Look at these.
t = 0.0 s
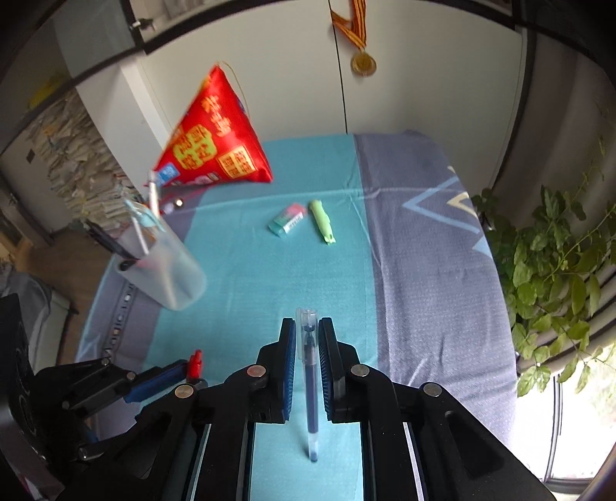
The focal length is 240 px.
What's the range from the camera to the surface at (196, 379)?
approx. 14.7 cm
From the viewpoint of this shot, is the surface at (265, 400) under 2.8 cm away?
no
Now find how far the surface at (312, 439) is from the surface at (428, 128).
approx. 71.5 cm
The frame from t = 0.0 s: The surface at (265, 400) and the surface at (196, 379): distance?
approx. 11.0 cm
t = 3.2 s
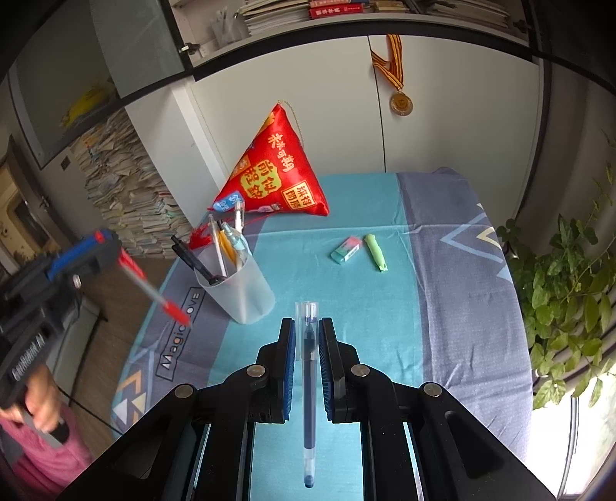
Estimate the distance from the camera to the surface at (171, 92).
approx. 46.4 cm
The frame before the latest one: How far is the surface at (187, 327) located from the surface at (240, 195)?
approx. 20.4 cm
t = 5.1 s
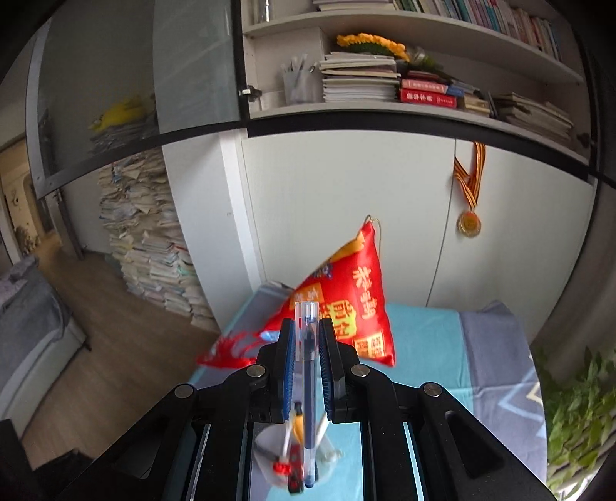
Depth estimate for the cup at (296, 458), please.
approx. 17.3 cm
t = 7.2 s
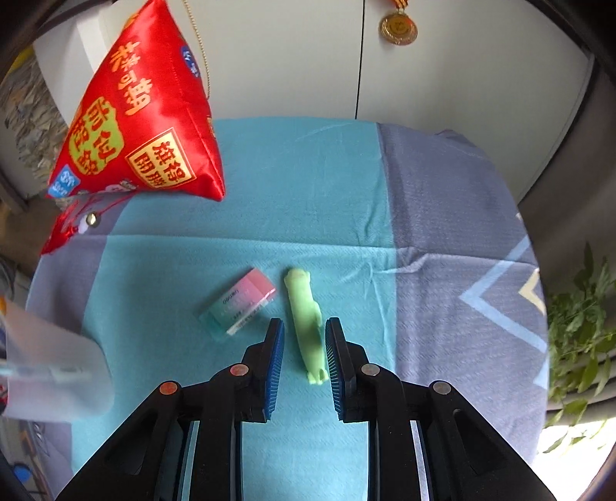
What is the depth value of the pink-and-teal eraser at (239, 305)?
approx. 13.1 cm
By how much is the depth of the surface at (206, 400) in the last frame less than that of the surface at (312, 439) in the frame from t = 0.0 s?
7.8 cm
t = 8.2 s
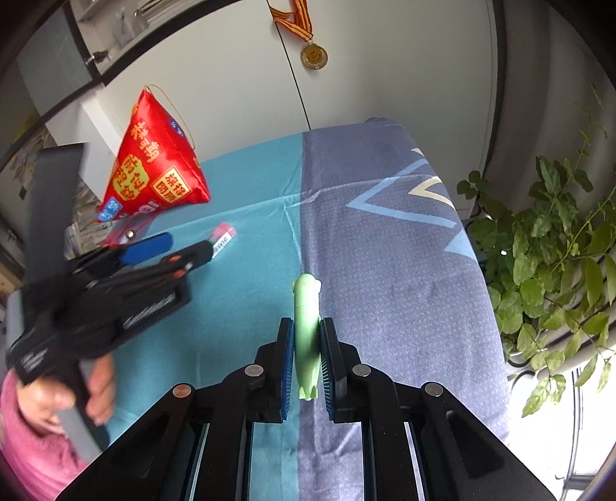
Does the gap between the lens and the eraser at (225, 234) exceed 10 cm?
yes
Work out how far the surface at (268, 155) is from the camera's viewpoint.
approx. 33.1 cm
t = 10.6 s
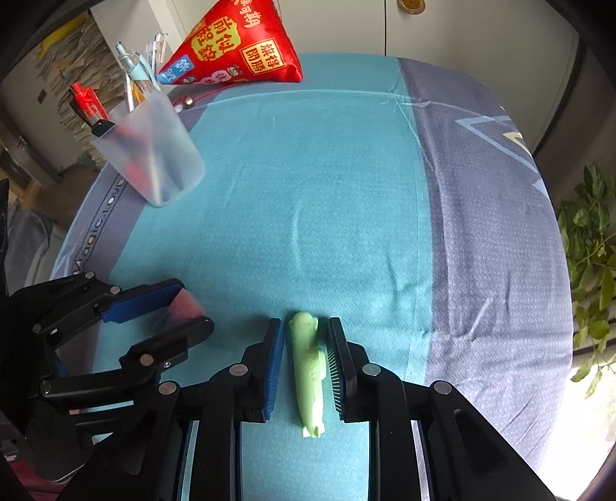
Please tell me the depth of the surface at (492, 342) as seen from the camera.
approx. 10.4 cm
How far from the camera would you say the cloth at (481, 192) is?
approx. 14.4 cm
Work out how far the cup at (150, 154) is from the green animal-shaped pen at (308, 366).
approx. 17.8 cm
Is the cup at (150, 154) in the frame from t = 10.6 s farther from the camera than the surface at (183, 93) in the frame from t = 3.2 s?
no
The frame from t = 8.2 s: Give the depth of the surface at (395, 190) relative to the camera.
approx. 22.3 cm
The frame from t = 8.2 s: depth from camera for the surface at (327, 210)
approx. 23.2 cm
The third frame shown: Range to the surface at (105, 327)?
approx. 108.1 cm
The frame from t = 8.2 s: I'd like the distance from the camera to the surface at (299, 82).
approx. 42.4 cm
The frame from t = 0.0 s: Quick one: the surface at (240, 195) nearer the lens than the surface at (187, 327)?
no
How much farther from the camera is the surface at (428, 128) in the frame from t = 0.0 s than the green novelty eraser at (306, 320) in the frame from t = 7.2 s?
38.9 cm
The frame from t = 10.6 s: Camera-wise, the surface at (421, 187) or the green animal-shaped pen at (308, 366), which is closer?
the green animal-shaped pen at (308, 366)
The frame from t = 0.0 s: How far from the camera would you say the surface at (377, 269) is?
approx. 23.6 cm
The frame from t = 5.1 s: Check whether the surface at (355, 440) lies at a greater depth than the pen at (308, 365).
yes
